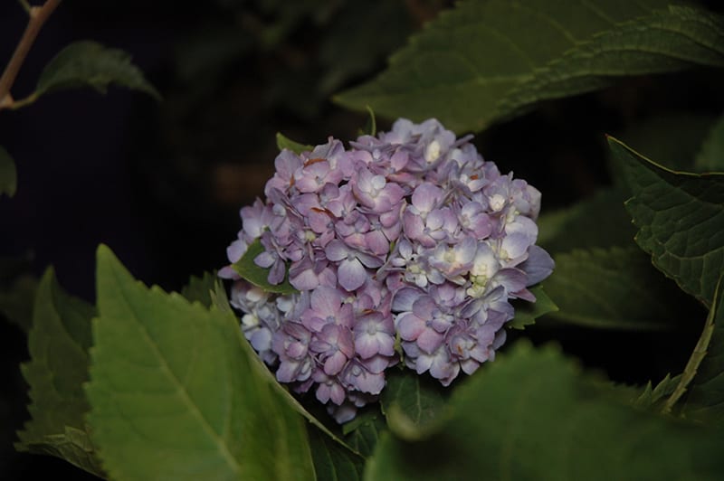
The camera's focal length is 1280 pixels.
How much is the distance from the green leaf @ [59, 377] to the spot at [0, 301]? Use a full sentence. The Euclidean distance from the green leaf @ [59, 377] to the spot at [0, 301] measures 8.3 centimetres.
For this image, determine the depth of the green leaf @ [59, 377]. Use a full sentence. By my estimate, the green leaf @ [59, 377] is 61.1 centimetres from the camera.
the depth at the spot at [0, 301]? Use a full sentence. Looking through the camera, the spot at [0, 301] is about 67.1 centimetres away.
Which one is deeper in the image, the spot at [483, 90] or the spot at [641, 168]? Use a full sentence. Of the spot at [641, 168] and the spot at [483, 90], the one with the larger depth is the spot at [483, 90].
